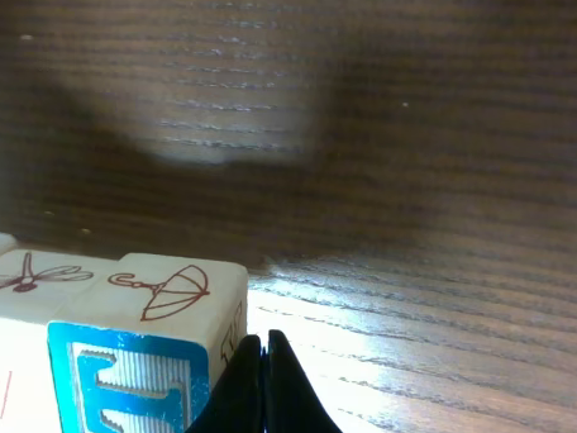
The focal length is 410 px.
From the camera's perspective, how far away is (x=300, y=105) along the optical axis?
108mm

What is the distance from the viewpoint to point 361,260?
4.52 inches

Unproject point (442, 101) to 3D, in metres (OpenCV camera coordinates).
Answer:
(0.037, -0.028, 0.103)

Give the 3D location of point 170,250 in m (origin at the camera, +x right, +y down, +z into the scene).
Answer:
(-0.036, 0.010, 0.121)

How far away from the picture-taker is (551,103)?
0.101m

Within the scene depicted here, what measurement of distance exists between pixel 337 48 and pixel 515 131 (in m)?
0.047

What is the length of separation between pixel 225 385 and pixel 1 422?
0.048 meters

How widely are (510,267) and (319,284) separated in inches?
1.94

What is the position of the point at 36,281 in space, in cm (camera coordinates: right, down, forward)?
(-5.2, 1.3, 8.0)

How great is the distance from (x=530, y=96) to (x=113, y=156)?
11.0 cm

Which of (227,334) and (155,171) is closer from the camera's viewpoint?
(227,334)

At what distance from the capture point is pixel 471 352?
0.117 metres

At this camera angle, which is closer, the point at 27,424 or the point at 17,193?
the point at 27,424

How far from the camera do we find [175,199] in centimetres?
11.7

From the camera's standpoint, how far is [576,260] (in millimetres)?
108

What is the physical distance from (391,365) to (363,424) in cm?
2.2

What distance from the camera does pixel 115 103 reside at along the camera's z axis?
0.113 m

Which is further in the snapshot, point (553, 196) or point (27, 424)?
point (553, 196)

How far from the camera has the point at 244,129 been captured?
0.111 meters

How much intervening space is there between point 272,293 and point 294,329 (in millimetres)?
13

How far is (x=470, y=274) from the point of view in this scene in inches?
4.41
